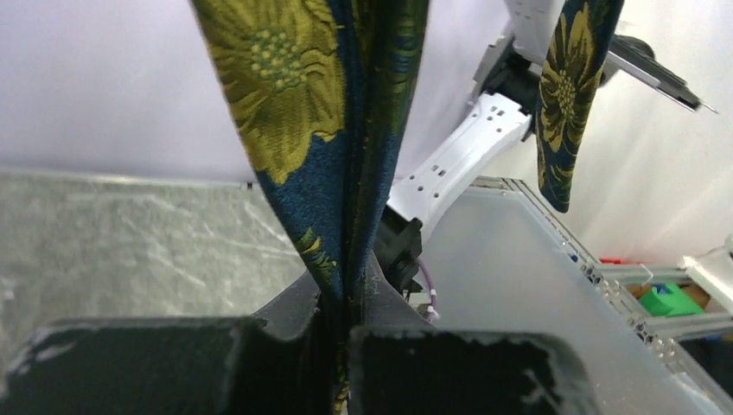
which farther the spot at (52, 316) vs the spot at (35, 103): the spot at (35, 103)
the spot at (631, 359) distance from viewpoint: 0.556 m
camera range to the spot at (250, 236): 0.519 m
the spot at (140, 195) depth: 0.517 m
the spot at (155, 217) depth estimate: 0.496 m
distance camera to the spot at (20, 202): 0.452 m
